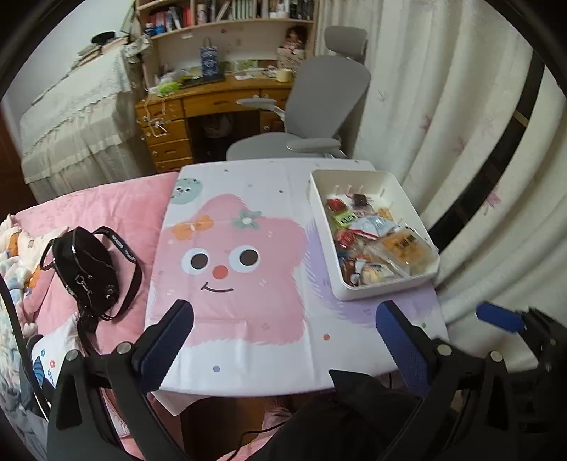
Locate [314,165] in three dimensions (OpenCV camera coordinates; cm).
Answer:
(10.6, -24.7, 68.6)

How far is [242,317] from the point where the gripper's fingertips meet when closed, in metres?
0.302

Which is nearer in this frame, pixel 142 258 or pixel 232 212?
pixel 232 212

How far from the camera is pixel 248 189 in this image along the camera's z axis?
0.606 m

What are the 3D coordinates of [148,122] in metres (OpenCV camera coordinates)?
(-0.896, -0.789, 1.098)

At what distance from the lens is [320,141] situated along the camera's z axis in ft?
2.480

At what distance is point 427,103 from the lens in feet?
1.265

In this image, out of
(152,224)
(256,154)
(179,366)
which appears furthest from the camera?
(256,154)

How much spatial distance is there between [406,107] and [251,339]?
2.461 feet

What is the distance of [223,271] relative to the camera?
455 millimetres

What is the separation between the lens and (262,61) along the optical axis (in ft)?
4.261

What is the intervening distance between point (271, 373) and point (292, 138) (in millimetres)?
1143

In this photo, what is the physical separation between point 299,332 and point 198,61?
1.934 metres

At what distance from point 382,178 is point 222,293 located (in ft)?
1.697

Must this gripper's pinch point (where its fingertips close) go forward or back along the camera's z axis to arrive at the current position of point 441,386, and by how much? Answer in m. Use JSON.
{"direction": "back", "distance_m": 0.084}

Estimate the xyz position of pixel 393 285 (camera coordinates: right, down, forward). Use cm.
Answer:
(21.3, 8.7, 37.5)

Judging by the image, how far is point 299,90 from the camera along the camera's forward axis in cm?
95.5

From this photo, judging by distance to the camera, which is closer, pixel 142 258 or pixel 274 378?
pixel 274 378

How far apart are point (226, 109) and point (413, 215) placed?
48.66 inches

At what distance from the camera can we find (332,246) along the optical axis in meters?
0.390

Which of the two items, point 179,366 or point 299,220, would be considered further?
point 299,220

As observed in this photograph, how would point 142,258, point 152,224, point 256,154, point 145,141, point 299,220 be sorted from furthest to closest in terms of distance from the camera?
point 145,141
point 256,154
point 152,224
point 142,258
point 299,220

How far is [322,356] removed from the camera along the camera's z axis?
1.183 ft

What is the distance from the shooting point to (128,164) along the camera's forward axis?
4.010 ft

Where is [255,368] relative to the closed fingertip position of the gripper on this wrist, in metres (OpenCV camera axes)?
(-0.049, 0.197, 0.214)

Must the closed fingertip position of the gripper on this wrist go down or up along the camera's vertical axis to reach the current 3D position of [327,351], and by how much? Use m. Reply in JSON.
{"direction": "down", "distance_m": 0.173}

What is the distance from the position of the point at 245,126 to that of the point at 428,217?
64.62 inches
